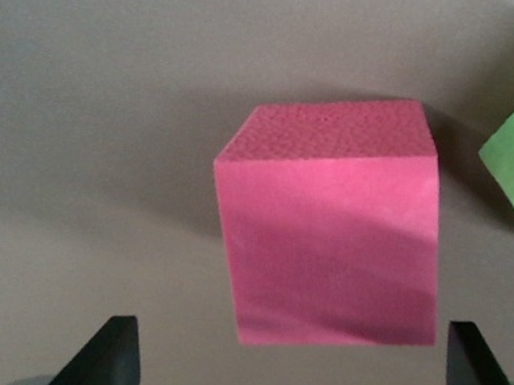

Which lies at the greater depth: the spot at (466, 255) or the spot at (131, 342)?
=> The spot at (466, 255)
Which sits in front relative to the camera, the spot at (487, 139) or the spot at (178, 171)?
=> The spot at (487, 139)
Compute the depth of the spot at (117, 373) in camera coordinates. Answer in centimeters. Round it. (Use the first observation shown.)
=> 15 centimeters
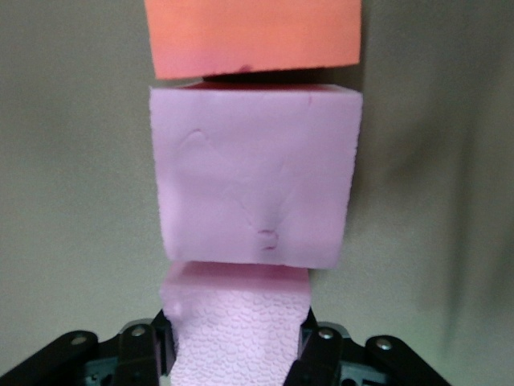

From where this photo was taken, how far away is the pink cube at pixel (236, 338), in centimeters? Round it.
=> 13 centimeters
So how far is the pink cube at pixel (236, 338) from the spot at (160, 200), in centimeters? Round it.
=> 7 centimeters
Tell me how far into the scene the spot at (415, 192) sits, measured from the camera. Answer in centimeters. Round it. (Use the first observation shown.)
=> 14 centimeters
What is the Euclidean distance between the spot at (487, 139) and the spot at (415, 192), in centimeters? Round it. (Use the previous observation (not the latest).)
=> 7 centimeters
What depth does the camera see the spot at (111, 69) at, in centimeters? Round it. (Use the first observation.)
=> 20 centimeters
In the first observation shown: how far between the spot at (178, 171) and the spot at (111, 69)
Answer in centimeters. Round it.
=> 5 centimeters
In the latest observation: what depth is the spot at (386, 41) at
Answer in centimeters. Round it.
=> 13 centimeters
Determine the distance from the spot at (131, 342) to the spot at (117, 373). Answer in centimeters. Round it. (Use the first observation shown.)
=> 1 centimeter
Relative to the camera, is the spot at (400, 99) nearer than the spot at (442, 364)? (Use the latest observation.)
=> Yep
